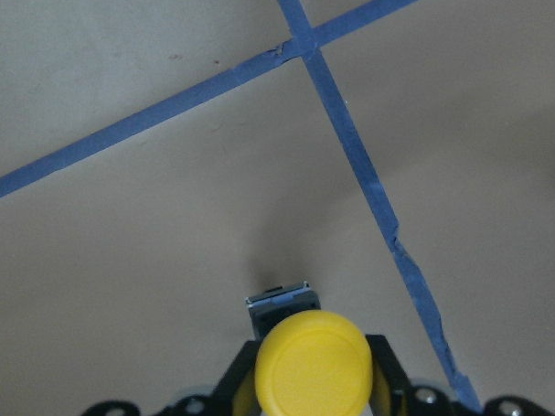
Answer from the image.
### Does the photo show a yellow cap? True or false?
True

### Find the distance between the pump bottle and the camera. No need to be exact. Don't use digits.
Not found

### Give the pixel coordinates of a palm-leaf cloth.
No palm-leaf cloth visible

